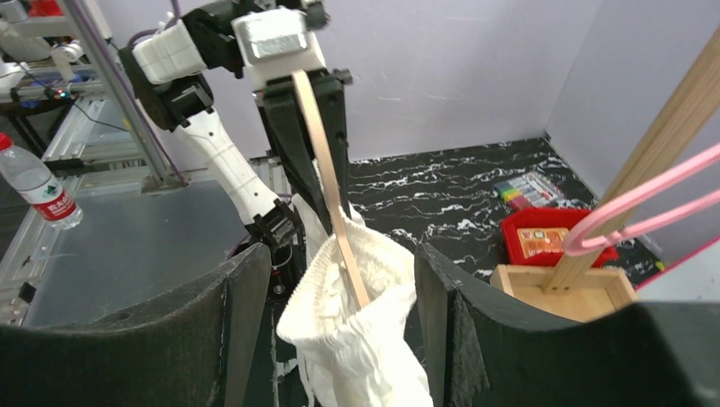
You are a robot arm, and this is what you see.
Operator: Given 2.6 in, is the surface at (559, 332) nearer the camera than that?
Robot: yes
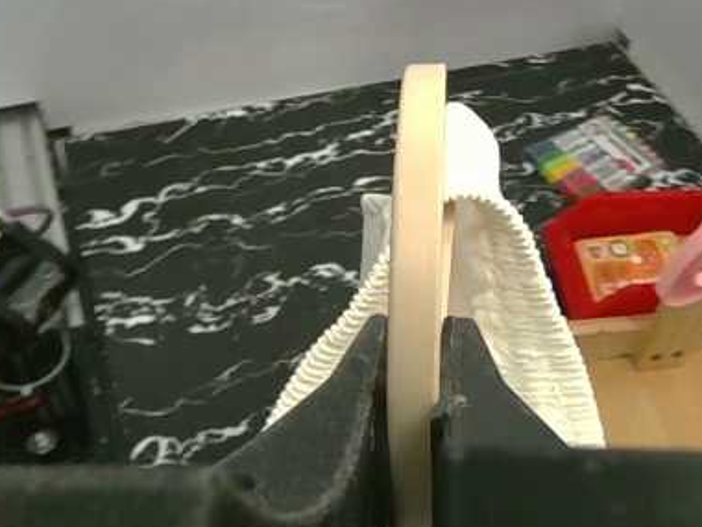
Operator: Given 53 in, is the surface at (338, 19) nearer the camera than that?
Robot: yes
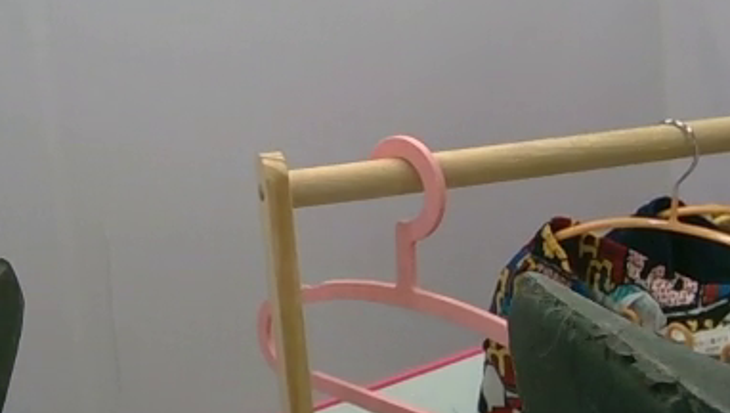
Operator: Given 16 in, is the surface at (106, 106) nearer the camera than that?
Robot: no
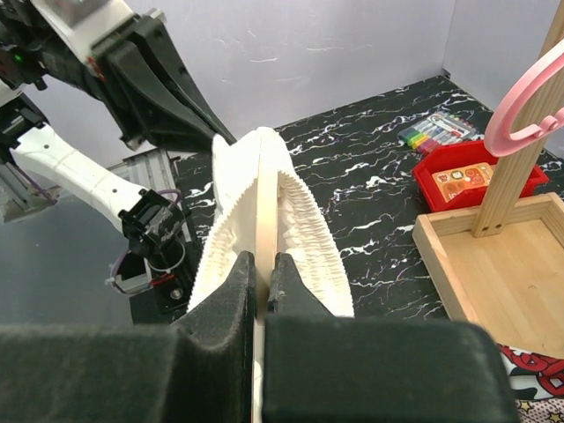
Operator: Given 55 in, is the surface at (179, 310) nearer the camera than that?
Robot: yes
